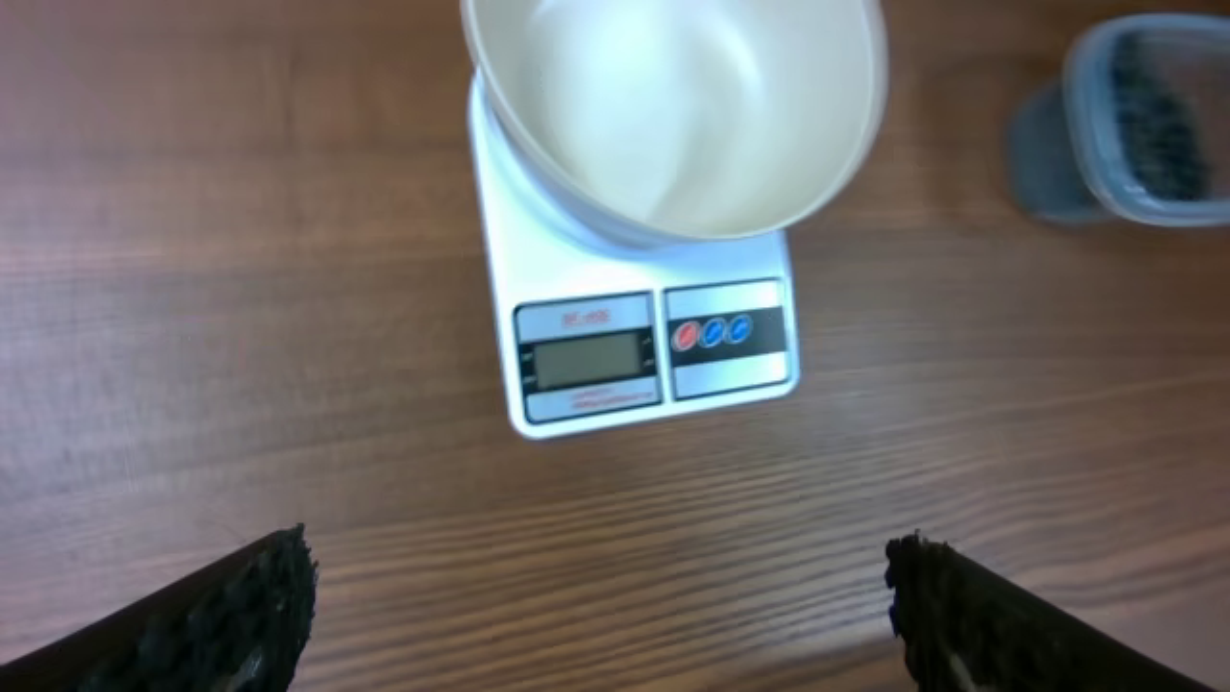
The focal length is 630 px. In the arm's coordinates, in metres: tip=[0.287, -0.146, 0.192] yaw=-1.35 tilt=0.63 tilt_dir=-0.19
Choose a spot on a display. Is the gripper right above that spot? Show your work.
Display: pixel (573, 362)
Where the gripper would land: (490, 465)
Offset right in the image ≈ 0.034 m
Offset up in the image ≈ 0.049 m
Image right, in the arm's axes = (cos(yaw), sin(yaw)) = (cos(-1.35), sin(-1.35)) = (0.219, -0.976)
Image up, in the arm's axes = (-sin(yaw), cos(yaw)) = (0.976, 0.219)
Move = offset right · image right + offset up · image up = 0.034 · (0.219, -0.976) + 0.049 · (0.976, 0.219) = (0.055, -0.022) m
Goal = tip + move = (0.287, -0.146) + (0.055, -0.022) = (0.342, -0.168) m
Length of the move = √(0.055² + (-0.022)²) = 0.059 m
Lined up (within 0.02 m)? 0.059 ≥ 0.02, so no
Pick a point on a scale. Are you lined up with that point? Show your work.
Scale: pixel (646, 333)
Where the gripper would land: (490, 465)
Offset right in the image ≈ 0.070 m
Offset up in the image ≈ 0.063 m
Image right, in the arm's axes = (cos(yaw), sin(yaw)) = (cos(-1.35), sin(-1.35)) = (0.219, -0.976)
Image up, in the arm's axes = (-sin(yaw), cos(yaw)) = (0.976, 0.219)
Move = offset right · image right + offset up · image up = 0.070 · (0.219, -0.976) + 0.063 · (0.976, 0.219) = (0.077, -0.055) m
Goal = tip + move = (0.287, -0.146) + (0.077, -0.055) = (0.364, -0.201) m
Length of the move = √(0.077² + (-0.055)²) = 0.095 m
Lined up (within 0.02 m)? 0.095 ≥ 0.02, so no
